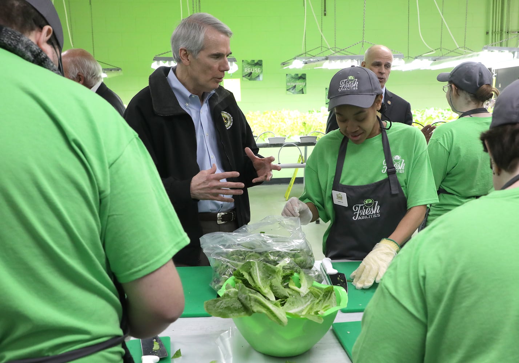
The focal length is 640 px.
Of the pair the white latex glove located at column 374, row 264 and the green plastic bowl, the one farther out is the white latex glove.
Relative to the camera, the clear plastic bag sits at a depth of 6 feet.
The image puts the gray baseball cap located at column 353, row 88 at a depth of 7 feet.
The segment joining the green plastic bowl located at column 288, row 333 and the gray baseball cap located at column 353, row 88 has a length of 3 feet.
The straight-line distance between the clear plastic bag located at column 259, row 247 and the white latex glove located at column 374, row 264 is 1 foot.
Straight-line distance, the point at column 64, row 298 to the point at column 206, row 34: 4 feet.
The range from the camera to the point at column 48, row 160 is 4 feet.
